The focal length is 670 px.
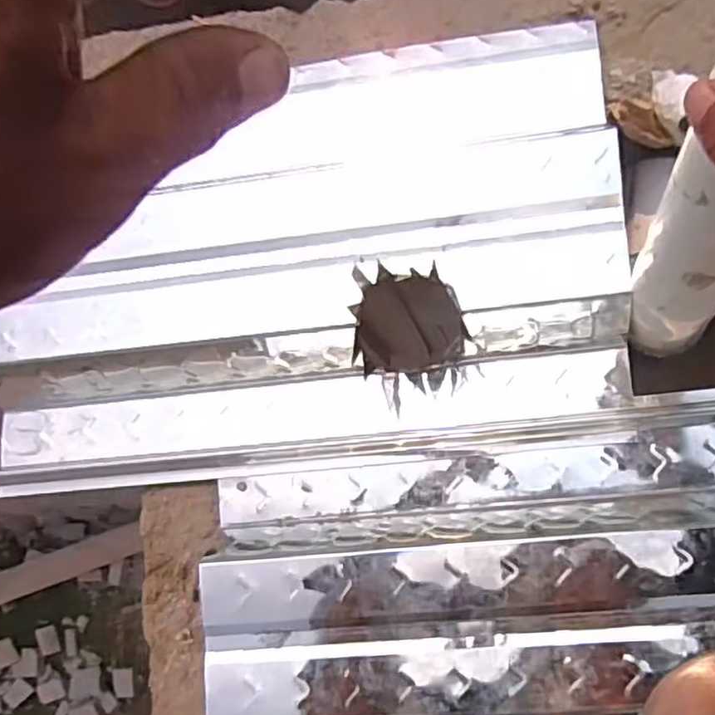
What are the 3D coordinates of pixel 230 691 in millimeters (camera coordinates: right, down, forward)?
(-106, 283, 535)

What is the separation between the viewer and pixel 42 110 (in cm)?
13.8

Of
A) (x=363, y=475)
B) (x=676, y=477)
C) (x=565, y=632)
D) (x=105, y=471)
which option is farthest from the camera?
(x=105, y=471)

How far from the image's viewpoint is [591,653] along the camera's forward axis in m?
0.465

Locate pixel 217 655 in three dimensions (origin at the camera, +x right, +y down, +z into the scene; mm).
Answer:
(-118, 257, 550)

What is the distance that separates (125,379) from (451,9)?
0.456 meters

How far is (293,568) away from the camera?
54.4 cm

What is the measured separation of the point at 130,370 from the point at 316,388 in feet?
0.567

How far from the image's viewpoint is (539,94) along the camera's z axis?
639 millimetres

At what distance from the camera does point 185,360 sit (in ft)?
2.103

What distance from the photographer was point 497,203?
0.597m

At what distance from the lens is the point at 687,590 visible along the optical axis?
1.504 feet

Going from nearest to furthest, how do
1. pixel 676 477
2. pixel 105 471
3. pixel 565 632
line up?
pixel 565 632, pixel 676 477, pixel 105 471

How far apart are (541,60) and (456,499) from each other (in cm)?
40.5

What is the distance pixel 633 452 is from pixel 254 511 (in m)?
0.345

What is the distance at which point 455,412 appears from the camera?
615 millimetres

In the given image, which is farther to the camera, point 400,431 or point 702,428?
point 400,431

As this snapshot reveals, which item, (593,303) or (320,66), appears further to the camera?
(320,66)

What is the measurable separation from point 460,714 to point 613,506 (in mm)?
212

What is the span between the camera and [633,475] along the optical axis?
0.537 m

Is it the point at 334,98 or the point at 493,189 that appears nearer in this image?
the point at 493,189

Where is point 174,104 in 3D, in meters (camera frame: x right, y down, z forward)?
(-0.037, -0.051, 0.162)

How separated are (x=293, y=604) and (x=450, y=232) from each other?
0.338m
